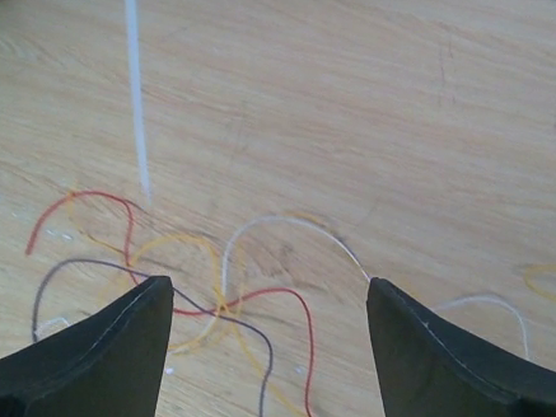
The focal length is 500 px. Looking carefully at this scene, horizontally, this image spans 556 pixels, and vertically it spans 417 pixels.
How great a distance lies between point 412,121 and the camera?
17.38 inches

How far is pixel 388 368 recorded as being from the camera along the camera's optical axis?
124 mm

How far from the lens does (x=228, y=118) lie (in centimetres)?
45.4

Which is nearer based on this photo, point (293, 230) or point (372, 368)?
point (372, 368)

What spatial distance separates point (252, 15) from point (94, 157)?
213 millimetres

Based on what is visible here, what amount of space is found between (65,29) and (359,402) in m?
0.452

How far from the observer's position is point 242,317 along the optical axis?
0.369 m

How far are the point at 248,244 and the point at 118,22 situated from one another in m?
0.285

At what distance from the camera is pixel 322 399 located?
339 millimetres

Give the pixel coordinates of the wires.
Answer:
(234, 300)

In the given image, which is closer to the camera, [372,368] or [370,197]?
[372,368]

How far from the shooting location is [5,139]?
45.5 cm

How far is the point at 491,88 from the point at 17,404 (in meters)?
0.473

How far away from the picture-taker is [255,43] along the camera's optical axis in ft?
1.619

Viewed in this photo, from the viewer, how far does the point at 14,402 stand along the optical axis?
0.060 m

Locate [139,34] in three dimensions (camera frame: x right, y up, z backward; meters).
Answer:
(-0.138, 0.173, -0.506)

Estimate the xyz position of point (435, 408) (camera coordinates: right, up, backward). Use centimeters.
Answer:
(2.8, -3.6, -8.8)

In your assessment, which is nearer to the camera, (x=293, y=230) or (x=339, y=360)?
(x=339, y=360)
